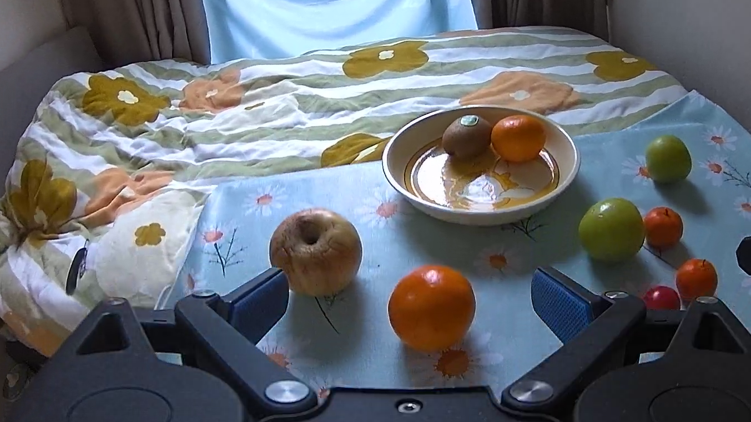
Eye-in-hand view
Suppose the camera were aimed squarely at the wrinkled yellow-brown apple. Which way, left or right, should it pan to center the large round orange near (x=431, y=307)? right
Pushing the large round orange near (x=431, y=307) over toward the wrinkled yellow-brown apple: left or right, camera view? left
